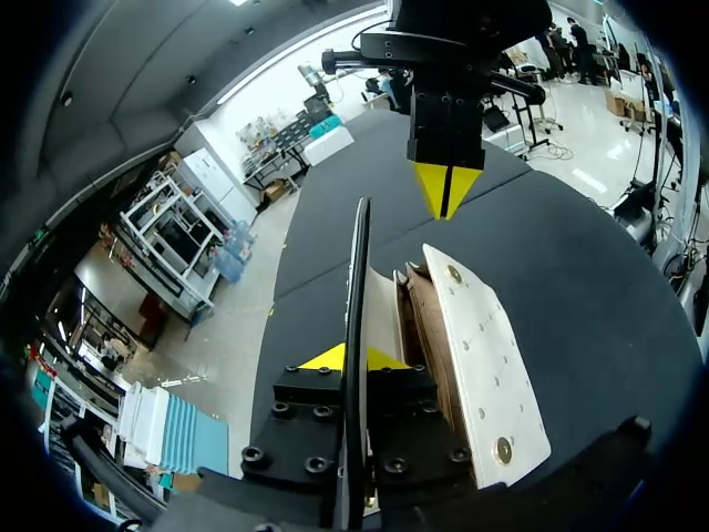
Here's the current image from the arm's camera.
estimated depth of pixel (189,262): 2.90 m
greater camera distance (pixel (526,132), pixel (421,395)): pixel (526,132)
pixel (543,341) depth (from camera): 0.19 m
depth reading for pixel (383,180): 0.69 m
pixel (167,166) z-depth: 3.21 m
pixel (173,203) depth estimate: 2.99 m
